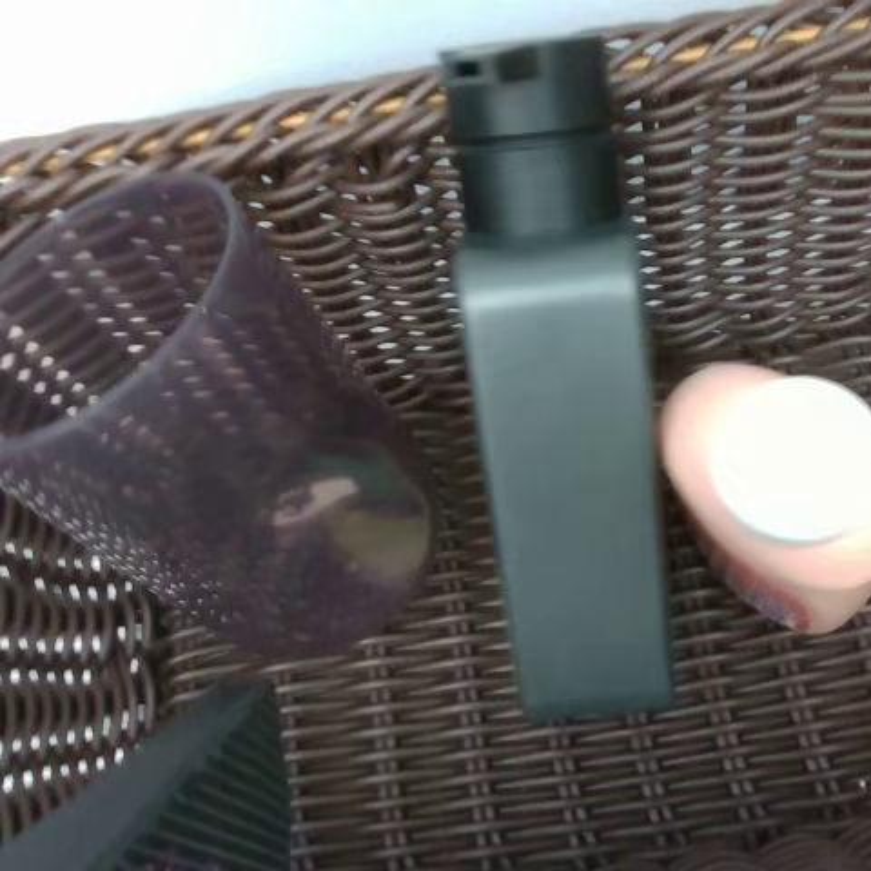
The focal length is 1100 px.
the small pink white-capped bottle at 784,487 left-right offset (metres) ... right 0.030
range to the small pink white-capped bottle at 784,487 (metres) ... 0.186
